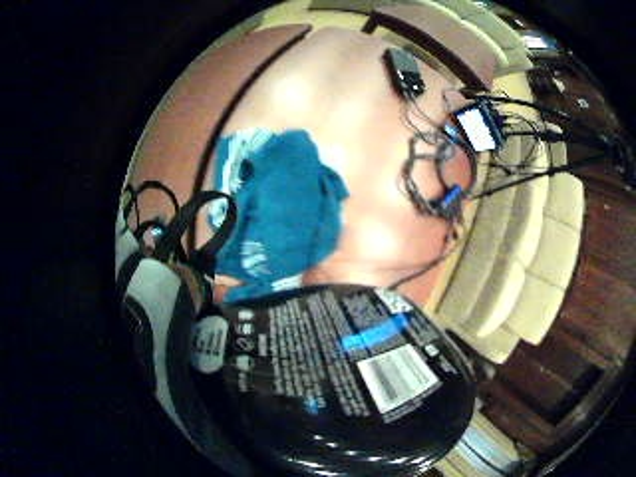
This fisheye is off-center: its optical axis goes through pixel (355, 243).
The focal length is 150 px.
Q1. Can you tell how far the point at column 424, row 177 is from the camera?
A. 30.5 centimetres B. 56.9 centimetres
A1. A

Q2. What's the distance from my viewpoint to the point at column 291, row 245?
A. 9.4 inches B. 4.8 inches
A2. A

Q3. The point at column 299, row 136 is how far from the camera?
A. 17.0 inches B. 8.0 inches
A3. B

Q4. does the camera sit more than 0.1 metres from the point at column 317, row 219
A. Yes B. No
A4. A

